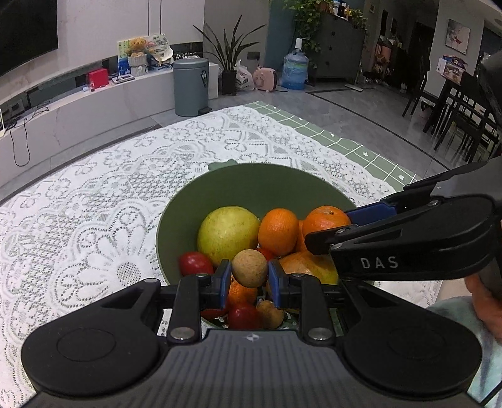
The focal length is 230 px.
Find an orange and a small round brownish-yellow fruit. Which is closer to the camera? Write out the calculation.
Orange: pixel (278, 233), depth ≈ 21.7 cm
Small round brownish-yellow fruit: pixel (248, 264), depth ≈ 14.8 cm
Compare the depths: 14.8 < 21.7
Closer to the camera: small round brownish-yellow fruit
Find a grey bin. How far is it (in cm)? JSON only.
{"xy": [190, 71], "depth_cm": 128.2}
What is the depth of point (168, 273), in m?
0.168
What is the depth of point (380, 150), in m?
1.437
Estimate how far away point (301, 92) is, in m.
2.150
